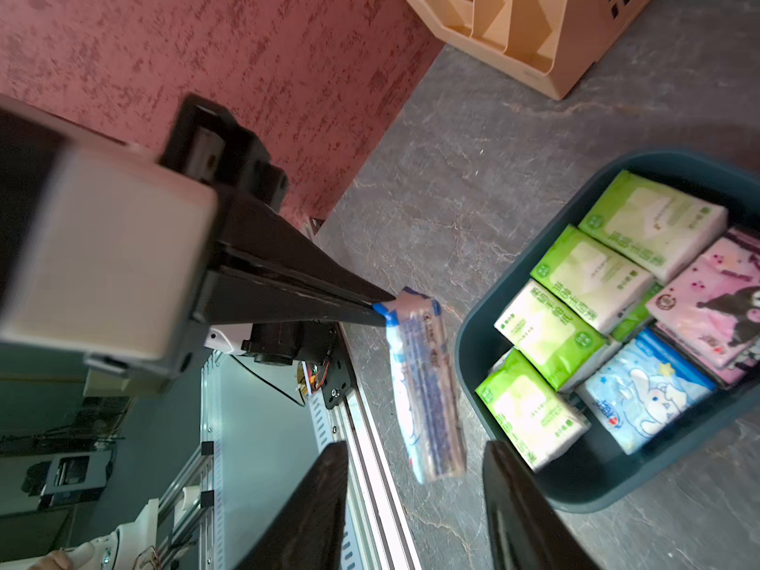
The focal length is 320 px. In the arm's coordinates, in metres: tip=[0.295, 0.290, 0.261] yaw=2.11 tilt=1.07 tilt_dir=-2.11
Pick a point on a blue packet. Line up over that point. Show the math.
Blue packet: pixel (421, 357)
Going straight down, the gripper lands at: (606, 444)
Offset right in the picture ≈ -0.011 m
Offset up in the picture ≈ 0.032 m
Picture right, in the arm's axes = (cos(yaw), sin(yaw)) = (cos(2.11), sin(2.11)) = (-0.513, 0.858)
Picture up, in the arm's axes = (-sin(yaw), cos(yaw)) = (-0.858, -0.513)
Move = offset right × picture right + offset up × picture up = -0.011 × (-0.513, 0.858) + 0.032 × (-0.858, -0.513) = (-0.022, -0.026) m
New position = tip + move = (0.295, 0.290) + (-0.022, -0.026) = (0.273, 0.264) m
Distance to move = √((-0.022)² + (-0.026)²) = 0.034 m
Lined up already (within 0.02 m)? 0.034 ≥ 0.02, so no
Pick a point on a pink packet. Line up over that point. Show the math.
Pink packet: pixel (731, 301)
Going straight down, the gripper lands at: (606, 444)
Offset right in the picture ≈ 0.097 m
Offset up in the picture ≈ 0.076 m
Picture right, in the arm's axes = (cos(yaw), sin(yaw)) = (cos(2.11), sin(2.11)) = (-0.513, 0.858)
Picture up, in the arm's axes = (-sin(yaw), cos(yaw)) = (-0.858, -0.513)
Move = offset right × picture right + offset up × picture up = 0.097 × (-0.513, 0.858) + 0.076 × (-0.858, -0.513) = (-0.115, 0.044) m
New position = tip + move = (0.295, 0.290) + (-0.115, 0.044) = (0.180, 0.334) m
Distance to move = √((-0.115)² + 0.044²) = 0.123 m
Lined up already (within 0.02 m)? 0.123 ≥ 0.02, so no
